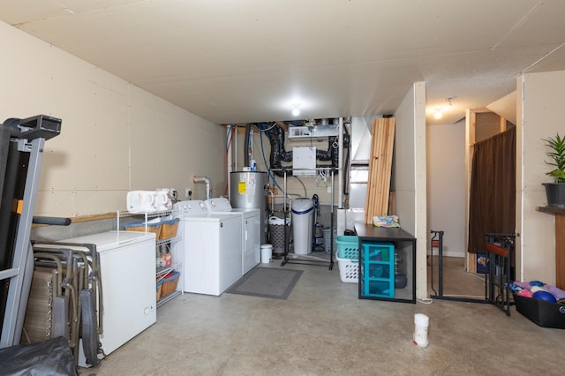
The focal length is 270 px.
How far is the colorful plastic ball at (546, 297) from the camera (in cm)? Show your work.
Edges: (532, 294), (556, 300)
Real span ≈ 21.9 cm
Span in pixels = sqrt((556 - 532)^2 + (300 - 294)^2) = 25 px
Distance from the camera = focal length * real span / span in pixels = 270 * 21.9 / 25 = 236.5 cm
